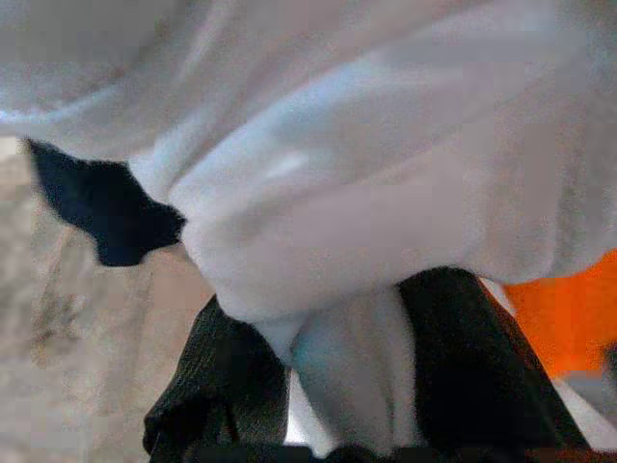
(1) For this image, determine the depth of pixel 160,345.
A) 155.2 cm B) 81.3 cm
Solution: B
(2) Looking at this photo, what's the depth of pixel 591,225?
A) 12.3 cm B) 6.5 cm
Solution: B
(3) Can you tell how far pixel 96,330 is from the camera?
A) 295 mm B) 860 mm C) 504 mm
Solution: B
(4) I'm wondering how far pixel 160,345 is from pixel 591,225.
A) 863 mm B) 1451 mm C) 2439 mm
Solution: A
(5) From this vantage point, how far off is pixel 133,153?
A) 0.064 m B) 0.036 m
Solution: A
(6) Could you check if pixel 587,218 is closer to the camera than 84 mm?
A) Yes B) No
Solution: A
